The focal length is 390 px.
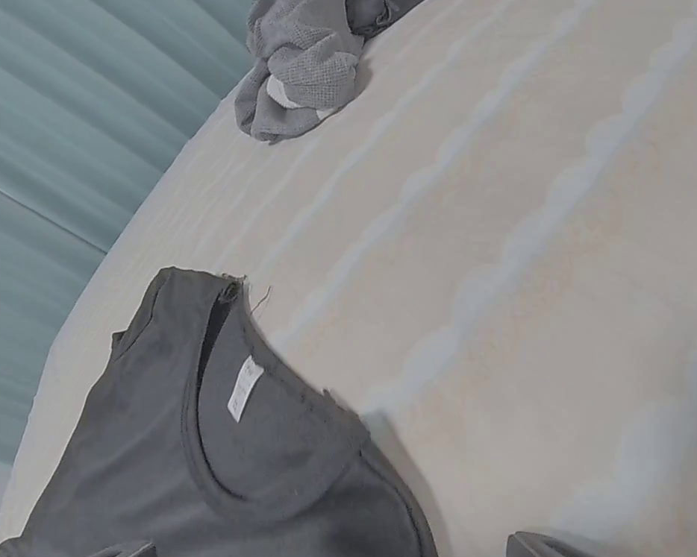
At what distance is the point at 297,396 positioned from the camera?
16.5cm

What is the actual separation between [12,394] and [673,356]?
2411 millimetres

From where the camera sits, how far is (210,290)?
275mm

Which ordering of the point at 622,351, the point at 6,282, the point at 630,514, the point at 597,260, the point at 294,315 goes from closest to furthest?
the point at 630,514 → the point at 622,351 → the point at 597,260 → the point at 294,315 → the point at 6,282

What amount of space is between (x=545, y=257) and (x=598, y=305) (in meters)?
0.03

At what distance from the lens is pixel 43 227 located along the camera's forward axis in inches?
51.29

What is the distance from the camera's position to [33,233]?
129.4cm

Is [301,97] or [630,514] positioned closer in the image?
[630,514]

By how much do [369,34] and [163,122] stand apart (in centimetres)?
120.9

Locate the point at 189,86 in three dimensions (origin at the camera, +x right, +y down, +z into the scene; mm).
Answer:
(-570, -731, 1328)

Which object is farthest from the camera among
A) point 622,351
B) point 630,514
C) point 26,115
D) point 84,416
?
point 26,115

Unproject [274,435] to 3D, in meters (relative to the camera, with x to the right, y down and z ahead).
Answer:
(-0.033, 0.070, 0.160)

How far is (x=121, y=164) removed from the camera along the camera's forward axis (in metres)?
1.34

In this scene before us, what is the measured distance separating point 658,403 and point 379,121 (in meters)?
0.24

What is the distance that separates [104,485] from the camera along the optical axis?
246 mm

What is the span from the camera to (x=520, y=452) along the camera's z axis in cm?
9.6

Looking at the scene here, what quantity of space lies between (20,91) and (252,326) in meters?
1.58

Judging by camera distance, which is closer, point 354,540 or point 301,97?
point 354,540

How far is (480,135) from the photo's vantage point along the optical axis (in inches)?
7.40

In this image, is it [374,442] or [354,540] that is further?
[374,442]

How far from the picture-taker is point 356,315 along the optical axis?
17.4cm

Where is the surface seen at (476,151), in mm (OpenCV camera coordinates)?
(62, -62, 183)

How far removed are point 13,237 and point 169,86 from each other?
0.87 meters
